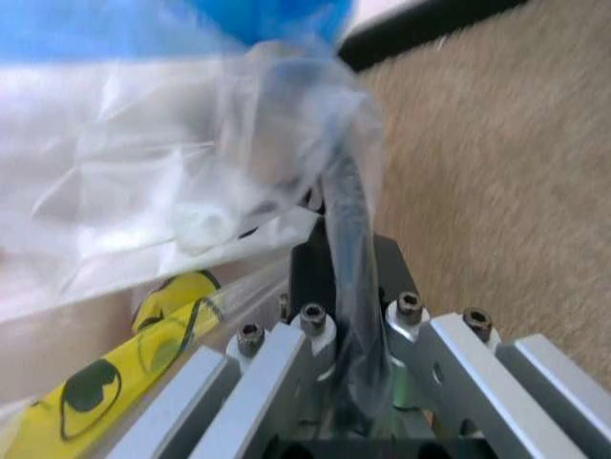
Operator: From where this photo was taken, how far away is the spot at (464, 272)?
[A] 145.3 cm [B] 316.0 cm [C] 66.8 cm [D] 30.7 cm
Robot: D
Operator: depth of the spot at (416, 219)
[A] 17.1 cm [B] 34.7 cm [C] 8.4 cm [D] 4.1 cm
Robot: B
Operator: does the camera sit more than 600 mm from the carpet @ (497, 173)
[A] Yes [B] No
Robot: B
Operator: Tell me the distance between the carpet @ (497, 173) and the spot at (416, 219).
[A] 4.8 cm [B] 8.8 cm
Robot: B
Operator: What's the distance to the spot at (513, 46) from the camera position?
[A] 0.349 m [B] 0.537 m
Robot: A
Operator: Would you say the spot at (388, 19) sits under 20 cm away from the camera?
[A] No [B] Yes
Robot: A
